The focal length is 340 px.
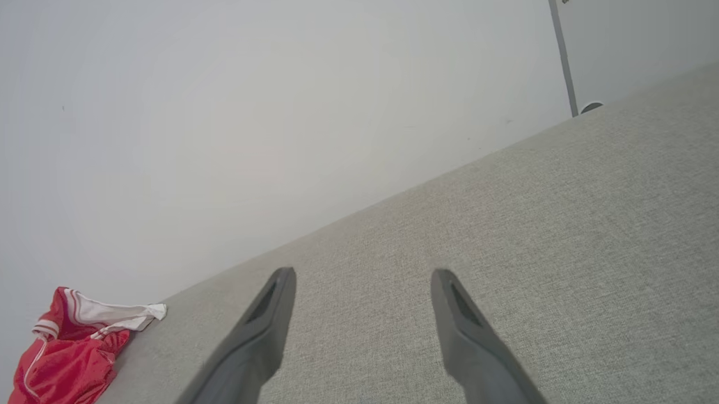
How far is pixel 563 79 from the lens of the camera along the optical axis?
538mm

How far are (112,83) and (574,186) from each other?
66.8 centimetres

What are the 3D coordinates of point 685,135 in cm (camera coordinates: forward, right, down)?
(26.6, 25.6, -5.2)

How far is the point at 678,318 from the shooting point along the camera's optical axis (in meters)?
0.163

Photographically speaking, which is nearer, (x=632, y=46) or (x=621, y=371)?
(x=621, y=371)

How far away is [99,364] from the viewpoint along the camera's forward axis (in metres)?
0.386

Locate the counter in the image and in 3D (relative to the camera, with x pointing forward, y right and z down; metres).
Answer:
(644, 245), at (0.202, 0.171, 0.026)

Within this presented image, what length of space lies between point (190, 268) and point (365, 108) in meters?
0.490

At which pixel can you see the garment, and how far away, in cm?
(61, 378), 37.0 cm

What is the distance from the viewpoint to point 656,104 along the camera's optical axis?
326 millimetres

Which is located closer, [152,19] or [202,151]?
[152,19]

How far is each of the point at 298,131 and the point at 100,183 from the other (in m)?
0.396

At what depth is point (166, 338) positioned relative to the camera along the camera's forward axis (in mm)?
415

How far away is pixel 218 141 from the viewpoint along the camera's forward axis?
1.968ft

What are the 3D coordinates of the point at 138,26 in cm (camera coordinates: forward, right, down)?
(52.5, -33.4, -26.6)

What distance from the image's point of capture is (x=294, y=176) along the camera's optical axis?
62.3cm

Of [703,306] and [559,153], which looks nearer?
[703,306]

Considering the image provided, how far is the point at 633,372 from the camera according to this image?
0.155 metres

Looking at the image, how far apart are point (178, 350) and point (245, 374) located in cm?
36.7
